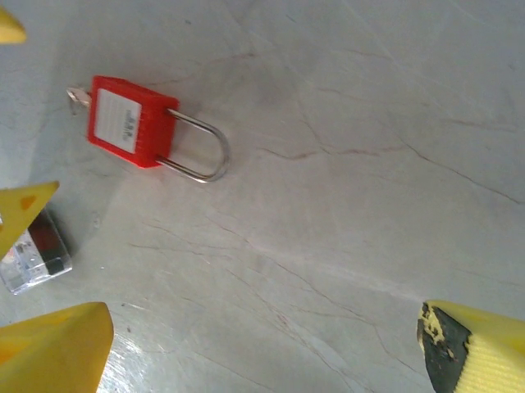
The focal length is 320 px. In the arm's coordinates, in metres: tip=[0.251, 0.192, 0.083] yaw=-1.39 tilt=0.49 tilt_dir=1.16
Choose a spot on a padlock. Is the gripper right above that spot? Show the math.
Padlock: pixel (131, 123)
Where the gripper would land: (323, 242)
Offset right in the picture ≈ -0.097 m
Offset up in the picture ≈ 0.058 m
Picture right, in the arm's axes = (cos(yaw), sin(yaw)) = (cos(-1.39), sin(-1.39)) = (0.180, -0.984)
Picture up, in the arm's axes = (-sin(yaw), cos(yaw)) = (0.984, 0.180)
Move = offset right × picture right + offset up × picture up = -0.097 × (0.180, -0.984) + 0.058 × (0.984, 0.180) = (0.040, 0.106) m
Target = tip + move = (0.251, 0.192) + (0.040, 0.106) = (0.291, 0.298) m
Distance to move = √(0.040² + 0.106²) = 0.113 m
Lined up (within 0.02 m)? 0.113 ≥ 0.02, so no
